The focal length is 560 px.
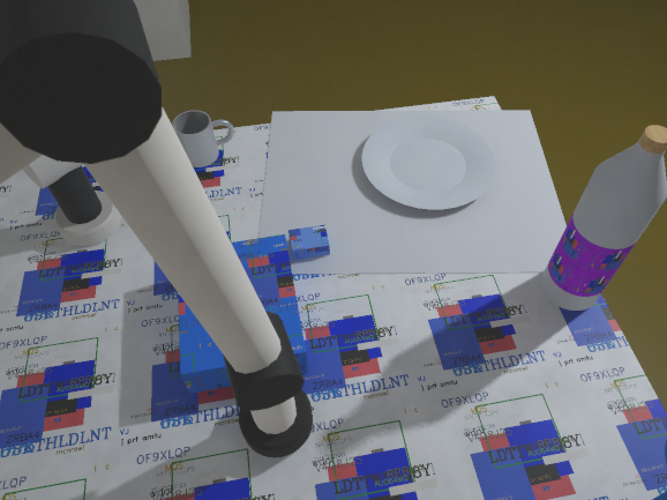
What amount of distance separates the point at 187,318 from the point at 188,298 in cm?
35.4

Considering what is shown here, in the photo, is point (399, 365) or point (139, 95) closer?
point (139, 95)

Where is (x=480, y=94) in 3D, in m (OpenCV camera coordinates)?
(0.674, -0.713, 2.550)

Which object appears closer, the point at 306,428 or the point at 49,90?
the point at 49,90

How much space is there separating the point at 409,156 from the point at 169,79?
1.949 meters

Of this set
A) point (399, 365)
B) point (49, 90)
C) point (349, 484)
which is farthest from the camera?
point (399, 365)

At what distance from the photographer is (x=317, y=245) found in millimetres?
892

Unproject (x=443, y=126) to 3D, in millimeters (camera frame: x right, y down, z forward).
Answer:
(214, -239, 1079)

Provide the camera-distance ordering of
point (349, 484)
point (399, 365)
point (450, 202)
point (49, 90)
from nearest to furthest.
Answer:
point (49, 90), point (349, 484), point (399, 365), point (450, 202)

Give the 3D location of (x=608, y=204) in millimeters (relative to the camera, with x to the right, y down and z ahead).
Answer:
(334, -55, 670)

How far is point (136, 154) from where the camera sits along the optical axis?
1.018ft

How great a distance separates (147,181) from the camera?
0.327m

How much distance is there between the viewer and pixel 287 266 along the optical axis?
824 mm

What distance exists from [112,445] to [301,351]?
274 millimetres

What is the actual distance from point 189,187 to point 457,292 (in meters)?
0.592

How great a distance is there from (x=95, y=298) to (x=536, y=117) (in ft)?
6.971

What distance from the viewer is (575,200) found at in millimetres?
2150

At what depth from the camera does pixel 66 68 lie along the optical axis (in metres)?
0.248

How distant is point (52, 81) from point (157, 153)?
7.6 centimetres

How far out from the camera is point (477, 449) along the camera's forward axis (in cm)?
71.9

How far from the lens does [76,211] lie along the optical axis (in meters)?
0.894

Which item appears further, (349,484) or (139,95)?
(349,484)

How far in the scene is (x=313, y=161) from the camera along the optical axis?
3.427ft
